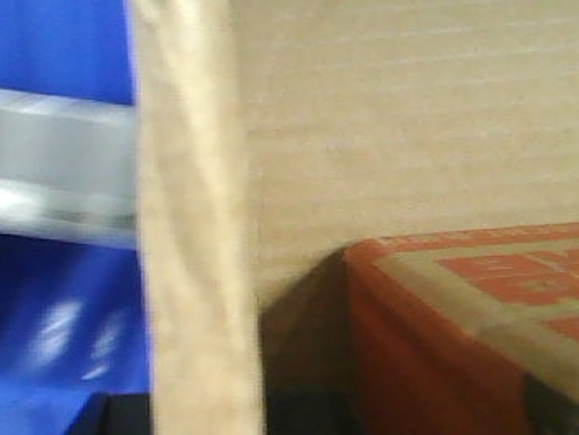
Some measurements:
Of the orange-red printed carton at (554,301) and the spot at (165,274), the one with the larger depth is the orange-red printed carton at (554,301).
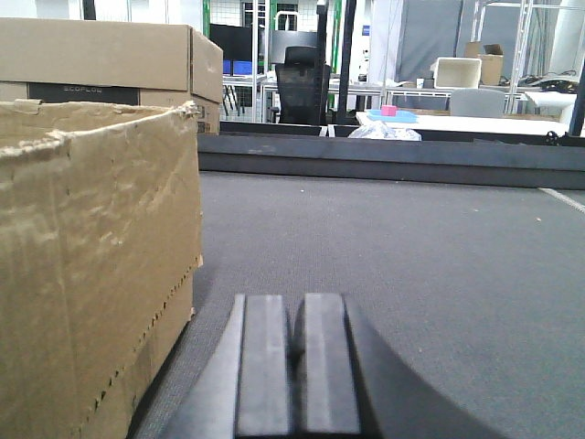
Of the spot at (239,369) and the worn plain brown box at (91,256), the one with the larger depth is the worn plain brown box at (91,256).
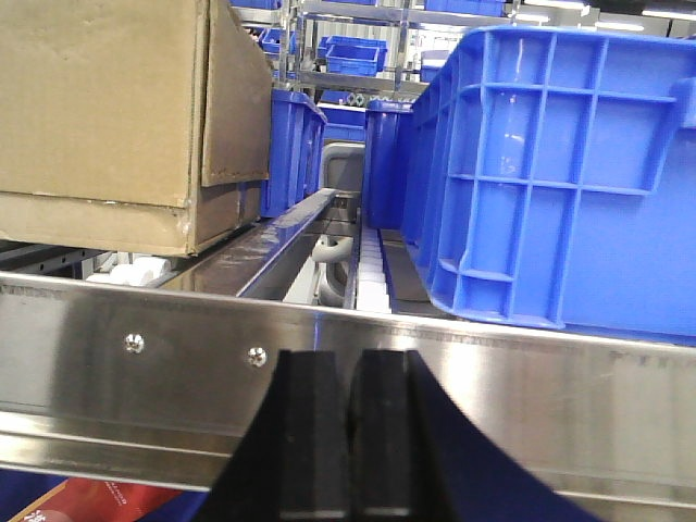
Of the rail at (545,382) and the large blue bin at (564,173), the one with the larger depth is the large blue bin.
